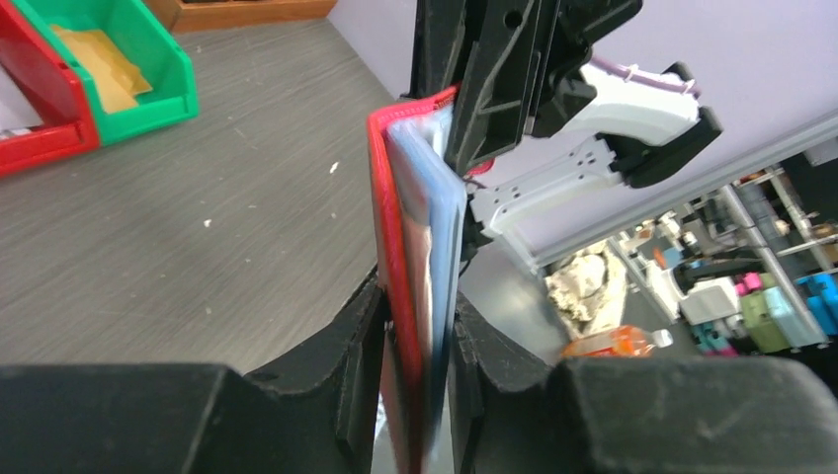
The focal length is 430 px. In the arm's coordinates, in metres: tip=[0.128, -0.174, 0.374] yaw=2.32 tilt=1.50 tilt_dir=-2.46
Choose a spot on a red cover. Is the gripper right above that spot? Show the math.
Red cover: at (390, 197)
Going straight down, the gripper lands at: (147, 433)
Error right in the picture ≈ -0.033 m (measured in the arm's xy plane; from this camera angle, the point appears right of the landing spot)
Error up in the picture ≈ 0.004 m
Picture right, in the arm's axes = (cos(yaw), sin(yaw)) = (cos(2.32), sin(2.32)) = (-0.681, 0.732)
Picture up, in the arm's axes = (-sin(yaw), cos(yaw)) = (-0.732, -0.681)
Move = error right × picture right + error up × picture up = -0.033 × (-0.681, 0.732) + 0.004 × (-0.732, -0.681) = (0.020, -0.027) m
Goal = tip + move = (0.128, -0.174) + (0.020, -0.027) = (0.148, -0.201) m
Length of the move = √(0.020² + (-0.027)²) = 0.034 m
Lined up (within 0.02 m)? 0.034 ≥ 0.02, so no
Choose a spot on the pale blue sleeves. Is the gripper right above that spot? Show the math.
Pale blue sleeves: at (442, 197)
Going straight down, the gripper lands at: (147, 433)
Error right in the picture ≈ -0.030 m (measured in the arm's xy plane; from this camera angle, the point appears right of the landing spot)
Error up in the picture ≈ -0.004 m
Picture right, in the arm's axes = (cos(yaw), sin(yaw)) = (cos(2.32), sin(2.32)) = (-0.681, 0.732)
Picture up, in the arm's axes = (-sin(yaw), cos(yaw)) = (-0.732, -0.681)
Move = error right × picture right + error up × picture up = -0.030 × (-0.681, 0.732) + (-0.004) × (-0.732, -0.681) = (0.023, -0.019) m
Goal = tip + move = (0.128, -0.174) + (0.023, -0.019) = (0.151, -0.193) m
Length of the move = √(0.023² + (-0.019)²) = 0.030 m
Lined up (within 0.02 m)? 0.030 ≥ 0.02, so no
